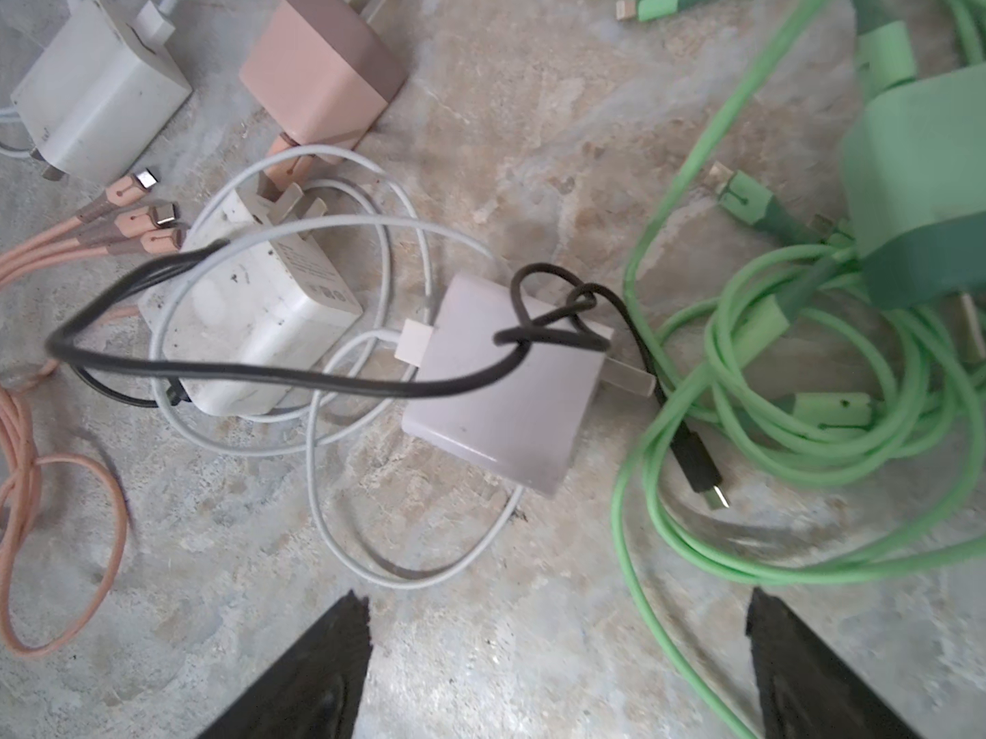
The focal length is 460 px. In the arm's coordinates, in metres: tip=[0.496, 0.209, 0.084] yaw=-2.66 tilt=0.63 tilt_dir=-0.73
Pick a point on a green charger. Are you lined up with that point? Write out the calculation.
Green charger: pixel (974, 154)
Going straight down, the gripper lands at: (597, 543)
Gap right in the image ≈ 0.092 m
Gap up in the image ≈ 0.093 m
Image right, in the arm's axes = (cos(yaw), sin(yaw)) = (cos(-2.66), sin(-2.66)) = (-0.886, -0.463)
Image up, in the arm's axes = (-sin(yaw), cos(yaw)) = (0.463, -0.886)
Move = gap right × image right + gap up × image up = 0.092 × (-0.886, -0.463) + 0.093 × (0.463, -0.886) = (-0.038, -0.125) m
New position = tip + move = (0.496, 0.209) + (-0.038, -0.125) = (0.458, 0.084) m
Length of the move = √((-0.038)² + (-0.125)²) = 0.131 m
Lined up (within 0.02 m)? 0.131 ≥ 0.02, so no
